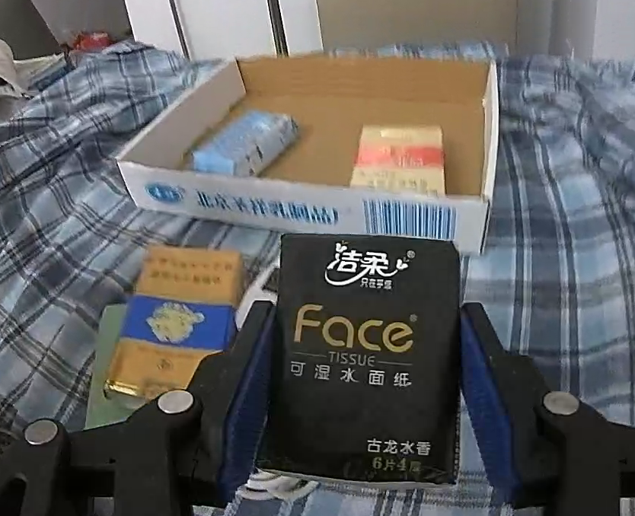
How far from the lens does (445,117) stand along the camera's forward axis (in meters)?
0.354

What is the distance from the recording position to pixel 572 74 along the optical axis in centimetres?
31.5

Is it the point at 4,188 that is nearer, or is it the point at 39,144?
the point at 4,188

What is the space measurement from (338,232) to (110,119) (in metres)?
0.273

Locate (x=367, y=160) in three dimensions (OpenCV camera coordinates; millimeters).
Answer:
(31, -61, 288)

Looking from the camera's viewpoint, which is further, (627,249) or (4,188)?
(4,188)

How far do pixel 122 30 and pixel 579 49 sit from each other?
3.300 m

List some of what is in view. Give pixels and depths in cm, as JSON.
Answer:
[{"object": "plaid shirt", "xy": [591, 218], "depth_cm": 25.0}, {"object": "red-and-cream pack", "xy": [402, 156], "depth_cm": 28.5}, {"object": "gold-and-blue packet", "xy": [177, 332], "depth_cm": 20.7}, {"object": "blue tissue pack", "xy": [245, 150], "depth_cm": 31.6}, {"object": "black Face tissue pack", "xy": [365, 354], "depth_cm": 10.9}, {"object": "open cardboard box", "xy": [308, 207], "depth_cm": 26.0}]

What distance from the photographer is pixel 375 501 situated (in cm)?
16.5

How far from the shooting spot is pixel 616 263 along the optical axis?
21.8 cm

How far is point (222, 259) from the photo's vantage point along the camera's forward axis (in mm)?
235

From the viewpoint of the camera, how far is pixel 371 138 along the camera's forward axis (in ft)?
1.003

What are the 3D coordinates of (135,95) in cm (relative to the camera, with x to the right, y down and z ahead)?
(-20.7, -17.4, 47.3)

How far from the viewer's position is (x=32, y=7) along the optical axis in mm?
903

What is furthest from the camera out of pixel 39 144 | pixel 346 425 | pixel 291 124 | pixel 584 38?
pixel 584 38

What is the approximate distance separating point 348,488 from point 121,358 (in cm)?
11.2

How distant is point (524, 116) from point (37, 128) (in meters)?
0.473

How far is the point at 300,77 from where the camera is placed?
15.80 inches
